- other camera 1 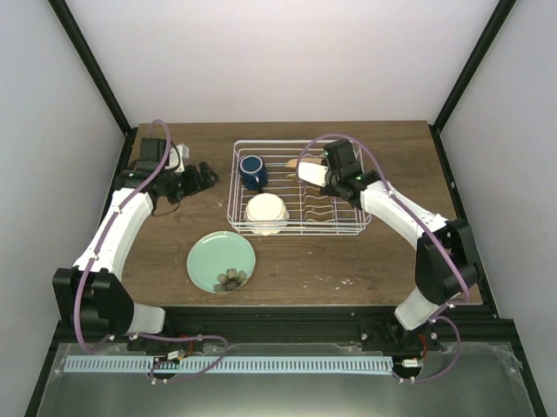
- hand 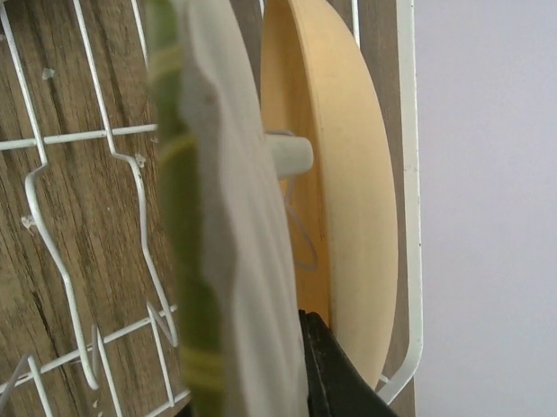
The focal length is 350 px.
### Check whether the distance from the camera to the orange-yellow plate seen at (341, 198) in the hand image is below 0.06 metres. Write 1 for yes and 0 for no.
0

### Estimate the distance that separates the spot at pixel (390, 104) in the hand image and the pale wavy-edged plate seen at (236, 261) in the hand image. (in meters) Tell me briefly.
Somewhere around 0.397 metres.

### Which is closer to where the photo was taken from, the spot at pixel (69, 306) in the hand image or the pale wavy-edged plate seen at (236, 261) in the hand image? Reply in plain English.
The pale wavy-edged plate seen at (236, 261) in the hand image, I think.

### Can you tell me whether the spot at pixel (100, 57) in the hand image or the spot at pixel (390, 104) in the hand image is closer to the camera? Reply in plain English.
The spot at pixel (100, 57) in the hand image, it seems.

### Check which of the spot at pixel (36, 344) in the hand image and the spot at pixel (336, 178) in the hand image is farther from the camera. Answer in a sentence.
The spot at pixel (36, 344) in the hand image is more distant.

